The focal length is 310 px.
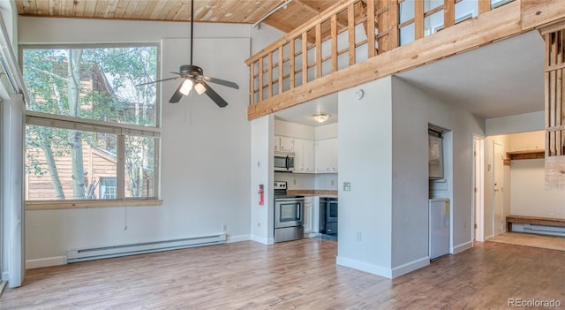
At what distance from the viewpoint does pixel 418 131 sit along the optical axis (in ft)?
14.4

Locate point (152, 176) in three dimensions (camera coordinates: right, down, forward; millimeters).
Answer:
(-2227, 362, 5371)

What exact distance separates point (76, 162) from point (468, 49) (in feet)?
17.5

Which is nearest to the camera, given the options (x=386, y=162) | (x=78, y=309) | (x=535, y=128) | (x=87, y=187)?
(x=78, y=309)

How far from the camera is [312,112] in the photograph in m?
5.82

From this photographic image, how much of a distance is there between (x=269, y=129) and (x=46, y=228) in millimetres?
3761

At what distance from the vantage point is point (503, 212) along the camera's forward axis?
7410 millimetres

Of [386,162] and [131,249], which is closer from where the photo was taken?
[386,162]

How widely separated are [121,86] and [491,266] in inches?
248

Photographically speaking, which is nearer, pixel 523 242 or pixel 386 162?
pixel 386 162

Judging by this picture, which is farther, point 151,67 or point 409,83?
point 151,67

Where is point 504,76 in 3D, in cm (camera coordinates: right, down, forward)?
(273, -97, 386)

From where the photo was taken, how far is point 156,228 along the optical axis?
17.3 ft

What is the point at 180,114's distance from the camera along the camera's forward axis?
18.4 feet

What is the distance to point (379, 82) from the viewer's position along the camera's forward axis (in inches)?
159

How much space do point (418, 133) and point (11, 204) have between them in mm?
5098

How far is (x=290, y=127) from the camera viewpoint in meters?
6.82

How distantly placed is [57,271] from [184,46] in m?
4.00

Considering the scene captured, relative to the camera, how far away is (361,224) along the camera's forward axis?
4.18 meters

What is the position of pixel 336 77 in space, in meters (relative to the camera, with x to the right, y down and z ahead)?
(0.78, -1.11, 4.49)

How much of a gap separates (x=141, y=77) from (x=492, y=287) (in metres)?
5.87

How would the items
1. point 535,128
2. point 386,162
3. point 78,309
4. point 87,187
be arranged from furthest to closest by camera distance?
point 535,128
point 87,187
point 386,162
point 78,309

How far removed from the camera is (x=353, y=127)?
436cm
